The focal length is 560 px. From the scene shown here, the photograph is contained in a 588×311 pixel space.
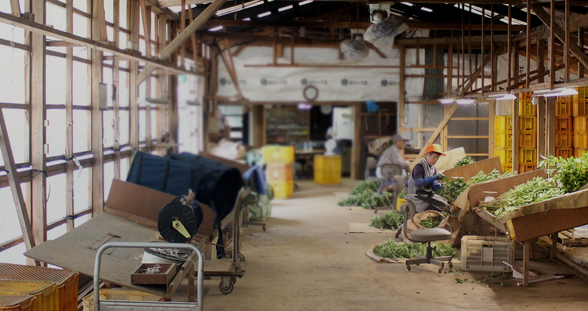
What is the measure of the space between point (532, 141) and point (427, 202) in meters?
4.11

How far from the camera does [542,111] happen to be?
976 cm

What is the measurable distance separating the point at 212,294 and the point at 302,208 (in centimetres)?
620

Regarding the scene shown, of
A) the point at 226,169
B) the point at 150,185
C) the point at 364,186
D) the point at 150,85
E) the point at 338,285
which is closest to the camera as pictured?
the point at 226,169

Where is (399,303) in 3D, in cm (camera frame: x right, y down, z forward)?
(116, 163, 615)

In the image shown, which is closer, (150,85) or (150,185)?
(150,185)

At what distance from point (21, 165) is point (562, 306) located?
579 cm

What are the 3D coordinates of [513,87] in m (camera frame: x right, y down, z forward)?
(3.69, -1.15, 9.29)

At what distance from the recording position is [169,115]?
7.52 metres

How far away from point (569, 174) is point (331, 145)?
5.54 metres

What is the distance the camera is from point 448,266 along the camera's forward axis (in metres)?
7.55

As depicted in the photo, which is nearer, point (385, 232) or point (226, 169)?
point (226, 169)

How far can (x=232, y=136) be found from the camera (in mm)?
1830

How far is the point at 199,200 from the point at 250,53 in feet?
39.3

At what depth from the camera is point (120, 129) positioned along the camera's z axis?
28.0 ft

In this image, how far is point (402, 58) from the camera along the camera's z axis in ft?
45.8

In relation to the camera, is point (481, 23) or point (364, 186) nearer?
point (481, 23)

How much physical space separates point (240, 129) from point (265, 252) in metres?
6.95

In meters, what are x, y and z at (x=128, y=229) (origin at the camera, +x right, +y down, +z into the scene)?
(-1.67, 0.74, 5.74)

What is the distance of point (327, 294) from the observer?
21.4ft

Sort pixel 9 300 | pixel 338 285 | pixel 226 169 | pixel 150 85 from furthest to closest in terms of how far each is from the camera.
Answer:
1. pixel 150 85
2. pixel 338 285
3. pixel 9 300
4. pixel 226 169

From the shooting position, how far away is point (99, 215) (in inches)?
232

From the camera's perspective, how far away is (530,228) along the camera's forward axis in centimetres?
618
